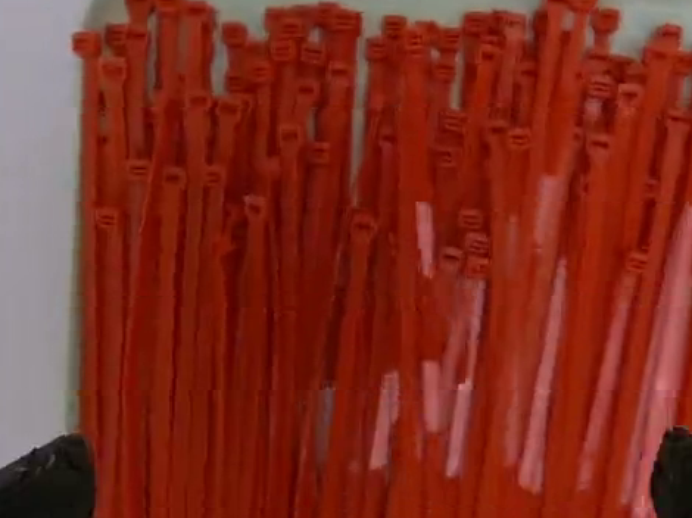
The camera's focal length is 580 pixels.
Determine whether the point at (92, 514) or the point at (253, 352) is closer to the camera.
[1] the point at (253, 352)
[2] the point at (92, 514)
[2]
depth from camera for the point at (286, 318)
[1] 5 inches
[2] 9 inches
[2]
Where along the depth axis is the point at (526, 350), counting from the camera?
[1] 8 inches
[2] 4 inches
[1]
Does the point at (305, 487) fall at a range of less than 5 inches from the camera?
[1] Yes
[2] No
[2]
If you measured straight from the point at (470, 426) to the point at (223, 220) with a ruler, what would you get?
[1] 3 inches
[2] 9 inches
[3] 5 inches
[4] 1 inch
[3]
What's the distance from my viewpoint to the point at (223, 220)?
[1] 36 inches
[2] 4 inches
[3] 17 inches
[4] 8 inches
[4]
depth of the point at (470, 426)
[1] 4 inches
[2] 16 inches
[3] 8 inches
[3]
